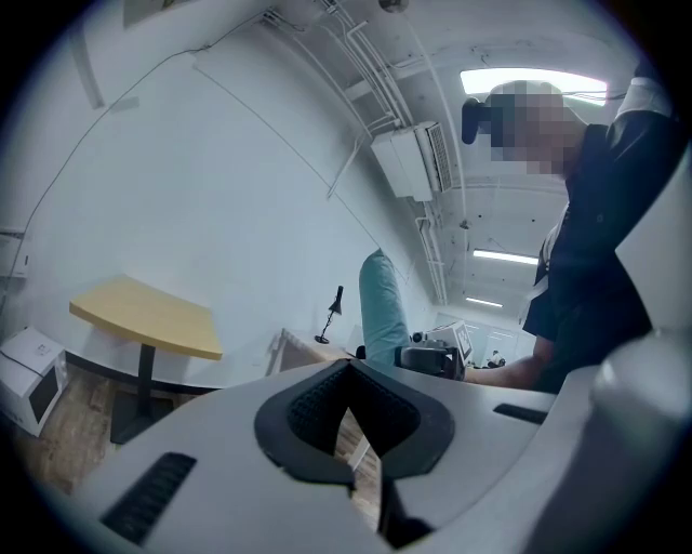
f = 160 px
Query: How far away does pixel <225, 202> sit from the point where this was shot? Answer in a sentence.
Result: That's 89 centimetres.
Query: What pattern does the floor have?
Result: The floor has a brown wood-plank pattern.
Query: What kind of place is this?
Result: It is an indoor room with white walls and exposed pipes along the ceiling.
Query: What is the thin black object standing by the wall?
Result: It is a black desk lamp.
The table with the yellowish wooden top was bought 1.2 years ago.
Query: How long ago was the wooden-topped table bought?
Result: 1.2 years ago
